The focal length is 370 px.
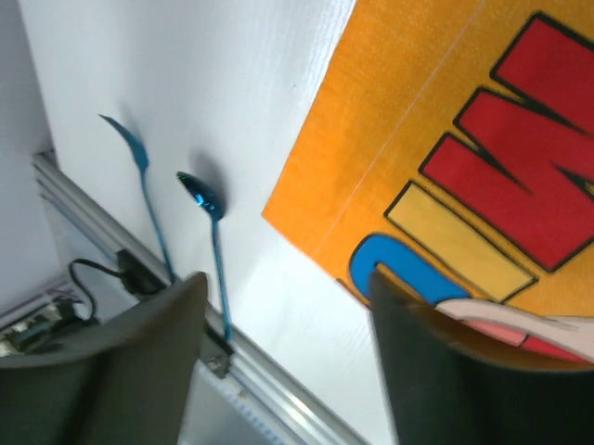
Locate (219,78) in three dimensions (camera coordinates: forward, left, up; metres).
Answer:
(0.230, 0.049, 0.094)

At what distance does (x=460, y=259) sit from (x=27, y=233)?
660mm

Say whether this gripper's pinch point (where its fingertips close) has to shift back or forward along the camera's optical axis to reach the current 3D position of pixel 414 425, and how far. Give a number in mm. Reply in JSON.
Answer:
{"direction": "back", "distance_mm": 56}

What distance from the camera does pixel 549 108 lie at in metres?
0.134

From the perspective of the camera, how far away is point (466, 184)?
16.6cm

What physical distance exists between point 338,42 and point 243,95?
0.243ft

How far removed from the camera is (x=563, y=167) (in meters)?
0.140

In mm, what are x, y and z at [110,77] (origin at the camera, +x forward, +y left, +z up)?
(306, 158, 126)

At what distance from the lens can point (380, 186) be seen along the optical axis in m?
0.193

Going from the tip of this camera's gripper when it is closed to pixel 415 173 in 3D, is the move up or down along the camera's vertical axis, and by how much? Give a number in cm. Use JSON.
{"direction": "up", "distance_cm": 4.6}

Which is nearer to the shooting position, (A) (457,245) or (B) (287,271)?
(A) (457,245)

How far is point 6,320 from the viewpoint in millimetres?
633

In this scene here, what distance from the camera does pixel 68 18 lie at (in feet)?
0.994

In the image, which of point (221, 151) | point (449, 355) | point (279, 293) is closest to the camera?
point (449, 355)

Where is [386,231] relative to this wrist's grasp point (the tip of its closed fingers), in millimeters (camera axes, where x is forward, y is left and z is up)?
(56, -54, 17)

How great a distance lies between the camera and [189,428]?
67.6 centimetres

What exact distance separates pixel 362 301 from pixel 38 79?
41.7cm

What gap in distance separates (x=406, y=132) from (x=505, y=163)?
0.045 m

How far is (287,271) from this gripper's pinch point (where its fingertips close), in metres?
0.131

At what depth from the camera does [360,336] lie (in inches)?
10.32

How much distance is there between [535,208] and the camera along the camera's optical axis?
152mm

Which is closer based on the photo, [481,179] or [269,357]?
[481,179]

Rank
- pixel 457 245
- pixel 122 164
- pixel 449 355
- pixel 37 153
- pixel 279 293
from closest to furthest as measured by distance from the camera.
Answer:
pixel 449 355, pixel 457 245, pixel 279 293, pixel 122 164, pixel 37 153

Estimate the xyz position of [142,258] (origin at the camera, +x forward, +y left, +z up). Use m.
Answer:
(0.428, 0.182, -0.038)

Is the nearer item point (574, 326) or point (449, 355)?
point (449, 355)

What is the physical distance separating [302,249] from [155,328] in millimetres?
172

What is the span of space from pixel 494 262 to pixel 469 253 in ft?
0.039
